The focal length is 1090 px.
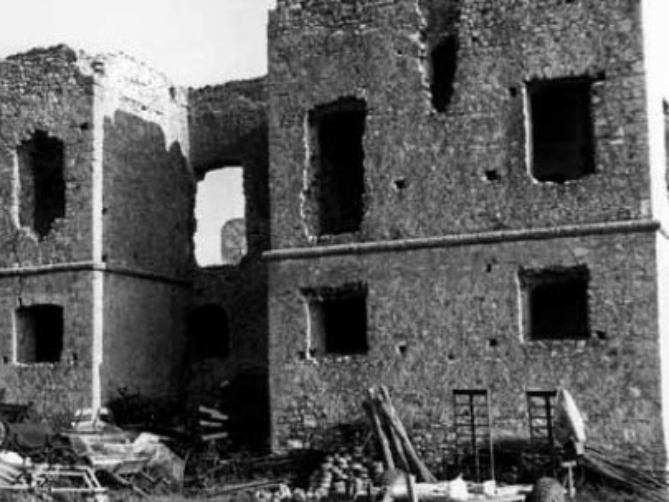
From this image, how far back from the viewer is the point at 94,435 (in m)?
17.8

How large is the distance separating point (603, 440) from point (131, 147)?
10.3 metres

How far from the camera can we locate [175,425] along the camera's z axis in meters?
19.2

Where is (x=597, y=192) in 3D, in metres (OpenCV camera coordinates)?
(3.72, -0.83, 15.84)

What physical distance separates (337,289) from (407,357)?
1613 mm

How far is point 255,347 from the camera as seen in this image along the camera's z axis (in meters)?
21.1

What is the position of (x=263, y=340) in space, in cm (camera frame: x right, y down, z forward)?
(-137, 174, 2104)

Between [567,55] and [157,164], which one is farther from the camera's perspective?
[157,164]

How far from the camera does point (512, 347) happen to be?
1599cm

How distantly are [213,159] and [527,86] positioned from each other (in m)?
7.73

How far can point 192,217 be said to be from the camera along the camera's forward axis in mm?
22258

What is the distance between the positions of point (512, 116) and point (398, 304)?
3280mm

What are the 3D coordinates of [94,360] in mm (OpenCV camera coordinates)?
(-4207, 1931, 18961)

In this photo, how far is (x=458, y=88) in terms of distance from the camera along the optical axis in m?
16.9

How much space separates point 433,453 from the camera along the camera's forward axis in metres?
16.1

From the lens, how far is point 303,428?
1706 cm

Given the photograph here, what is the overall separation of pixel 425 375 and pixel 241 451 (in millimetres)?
3626

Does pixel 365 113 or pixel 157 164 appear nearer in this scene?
pixel 365 113

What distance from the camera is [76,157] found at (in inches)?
775

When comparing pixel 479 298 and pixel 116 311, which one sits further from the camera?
pixel 116 311

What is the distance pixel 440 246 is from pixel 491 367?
6.46 ft
